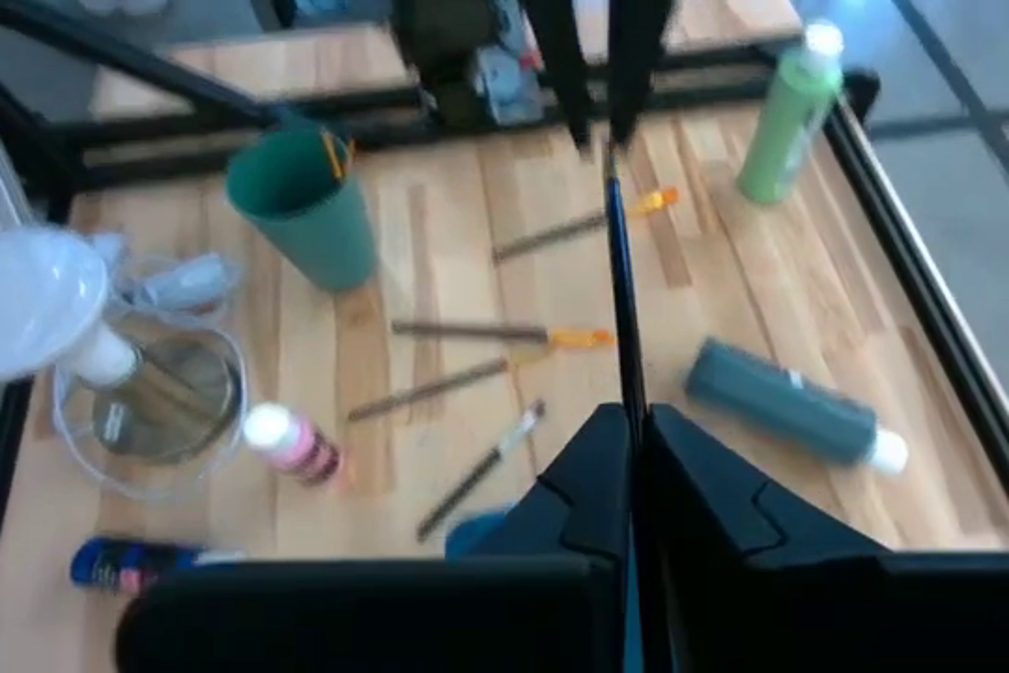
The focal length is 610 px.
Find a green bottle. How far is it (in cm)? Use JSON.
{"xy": [785, 113], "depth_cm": 48.7}
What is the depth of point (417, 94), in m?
0.604
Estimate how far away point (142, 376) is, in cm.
41.2
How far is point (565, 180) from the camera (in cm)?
58.3
